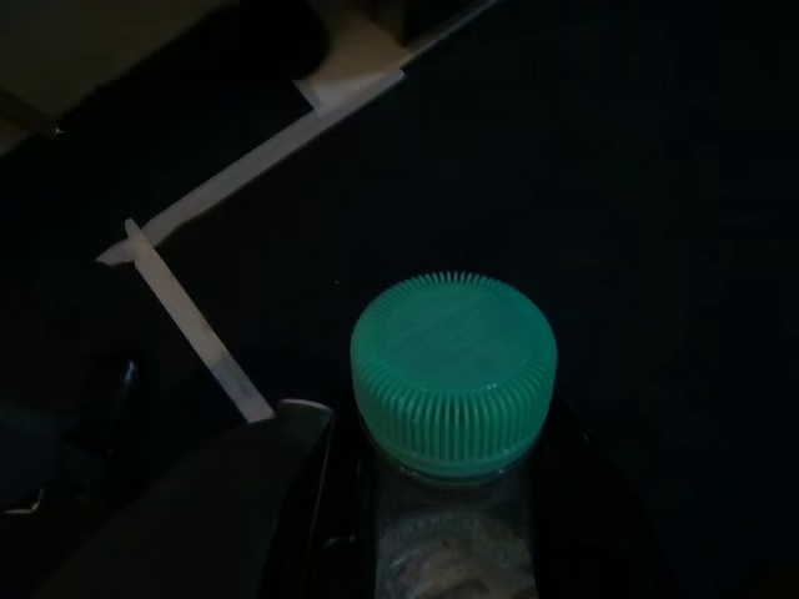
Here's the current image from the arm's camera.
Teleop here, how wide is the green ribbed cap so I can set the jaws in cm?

2.8 centimeters

